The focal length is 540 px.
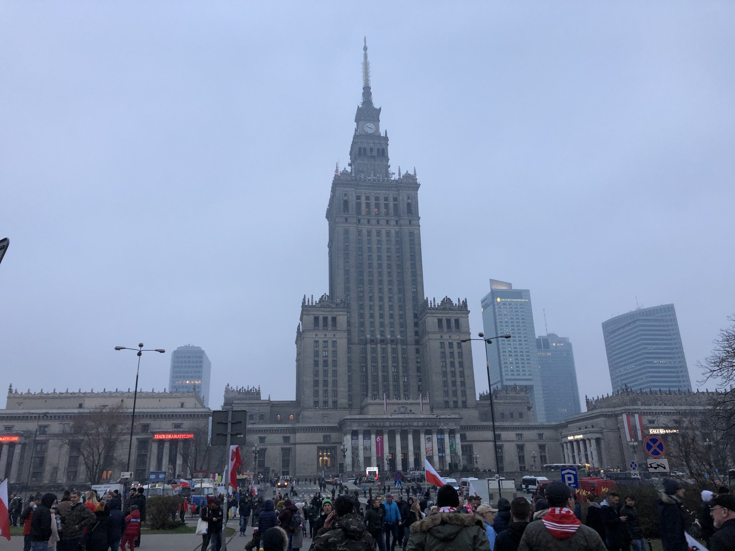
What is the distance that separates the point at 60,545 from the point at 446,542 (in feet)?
43.8

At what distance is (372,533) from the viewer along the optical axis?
62.1 feet

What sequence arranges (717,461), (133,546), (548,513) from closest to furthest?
(548,513) → (133,546) → (717,461)

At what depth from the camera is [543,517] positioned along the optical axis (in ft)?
23.8

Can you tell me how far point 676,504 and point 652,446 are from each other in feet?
23.9

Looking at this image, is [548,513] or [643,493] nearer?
[548,513]

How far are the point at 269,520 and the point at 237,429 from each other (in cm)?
417

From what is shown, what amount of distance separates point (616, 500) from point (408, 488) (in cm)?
5490

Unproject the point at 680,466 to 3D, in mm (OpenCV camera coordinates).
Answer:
(20878, 12777, 36312)

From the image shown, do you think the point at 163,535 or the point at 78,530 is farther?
the point at 163,535

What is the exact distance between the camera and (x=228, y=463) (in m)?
19.8

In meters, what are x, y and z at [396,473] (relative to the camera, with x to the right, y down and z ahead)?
(3.68, 25.54, 70.25)

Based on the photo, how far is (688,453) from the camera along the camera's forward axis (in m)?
24.1

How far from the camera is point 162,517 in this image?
31.4 meters

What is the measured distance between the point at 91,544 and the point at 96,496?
1.64m

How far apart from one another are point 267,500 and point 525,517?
8.85 meters

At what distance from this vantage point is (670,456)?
34781 millimetres

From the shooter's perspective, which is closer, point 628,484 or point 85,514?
point 85,514

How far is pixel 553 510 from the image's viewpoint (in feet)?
23.2

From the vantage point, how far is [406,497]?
59156 mm

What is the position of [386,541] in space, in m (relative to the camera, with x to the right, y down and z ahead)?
(0.76, 11.00, 22.45)

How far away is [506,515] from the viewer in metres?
13.1

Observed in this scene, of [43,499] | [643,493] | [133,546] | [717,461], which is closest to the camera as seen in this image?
[43,499]
